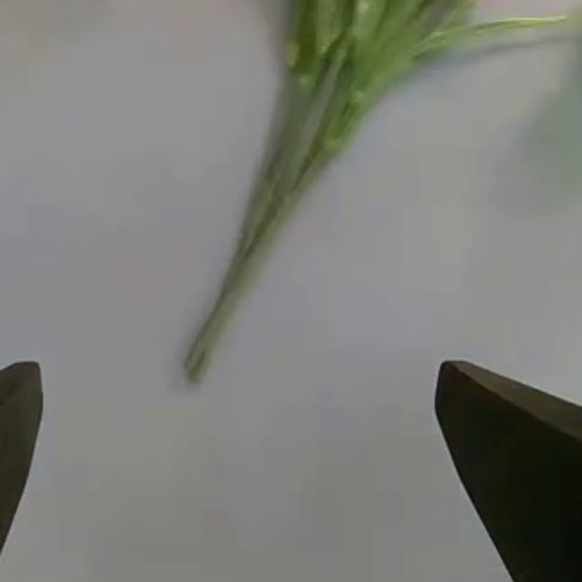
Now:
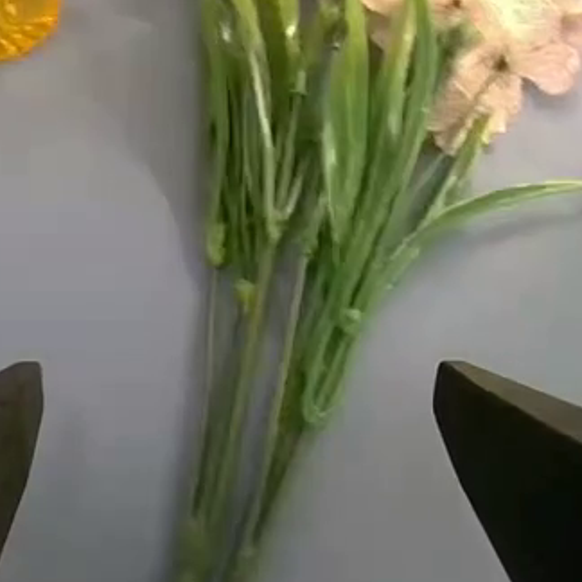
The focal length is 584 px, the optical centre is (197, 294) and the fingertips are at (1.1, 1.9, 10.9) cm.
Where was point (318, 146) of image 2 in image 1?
out of view
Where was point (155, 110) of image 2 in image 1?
out of view
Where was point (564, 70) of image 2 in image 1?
out of view
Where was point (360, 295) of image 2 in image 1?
[367, 84]
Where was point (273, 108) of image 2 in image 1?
out of view
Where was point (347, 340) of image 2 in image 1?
[352, 109]
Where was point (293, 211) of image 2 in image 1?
[337, 37]
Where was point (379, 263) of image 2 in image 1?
[385, 64]
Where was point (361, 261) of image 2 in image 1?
[373, 62]
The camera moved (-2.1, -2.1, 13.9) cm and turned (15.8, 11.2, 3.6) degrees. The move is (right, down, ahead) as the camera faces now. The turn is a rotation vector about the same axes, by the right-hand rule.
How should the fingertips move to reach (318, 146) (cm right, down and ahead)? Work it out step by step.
Same point in image 1: out of view, so can't triangulate
Depth by eye ≈ 15.8 cm
Right of the camera = (x - centre x) × depth / focal length = (318 - 197) × 15.8 / 584 = 3.3 cm
Down from the camera = (y - centre y) × depth / focal length = (146 - 294) × 15.8 / 584 = -4.0 cm
From the fingertips = (right, down, depth) - fingertips = (3.3, -4.0, 15.8) - (1.1, 1.9, 10.9) = (2.2, -5.9, 4.9) cm
If I closed now, would that point be between the fingertips? no
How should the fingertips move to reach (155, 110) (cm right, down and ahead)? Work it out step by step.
Same point in image 1: out of view, so can't triangulate
Depth by eye ≈ 19.2 cm
Right of the camera = (x - centre x) × depth / focal length = (155 - 197) × 19.2 / 584 = -1.4 cm
Down from the camera = (y - centre y) × depth / focal length = (110 - 294) × 19.2 / 584 = -6.0 cm
From the fingertips = (right, down, depth) - fingertips = (-1.4, -6.0, 19.2) - (1.1, 1.9, 10.9) = (-2.5, -7.9, 8.3) cm
If I closed now, would that point be between the fingertips? no
